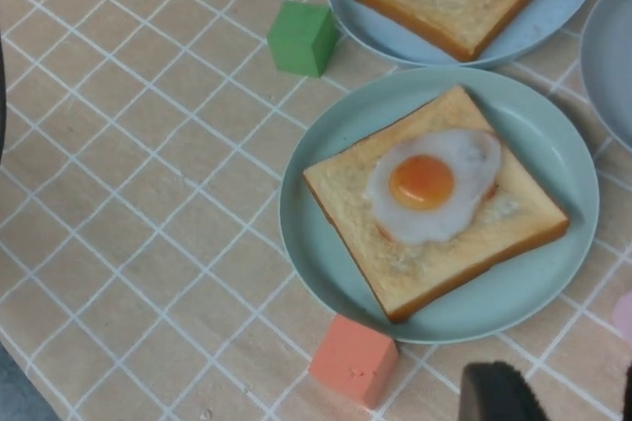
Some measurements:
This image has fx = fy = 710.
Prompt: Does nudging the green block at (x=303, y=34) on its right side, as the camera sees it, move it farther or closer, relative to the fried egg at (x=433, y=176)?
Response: farther

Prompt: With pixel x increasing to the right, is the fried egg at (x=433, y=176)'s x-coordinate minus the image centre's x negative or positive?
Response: positive

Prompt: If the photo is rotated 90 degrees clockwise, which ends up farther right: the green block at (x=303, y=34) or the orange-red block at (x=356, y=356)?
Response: the green block

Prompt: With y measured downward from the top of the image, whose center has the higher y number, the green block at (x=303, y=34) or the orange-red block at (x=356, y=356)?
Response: the orange-red block

